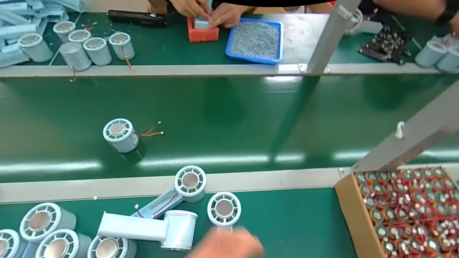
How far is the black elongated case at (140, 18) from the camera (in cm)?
74.0
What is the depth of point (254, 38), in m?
0.702
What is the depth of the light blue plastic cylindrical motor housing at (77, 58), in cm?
59.8
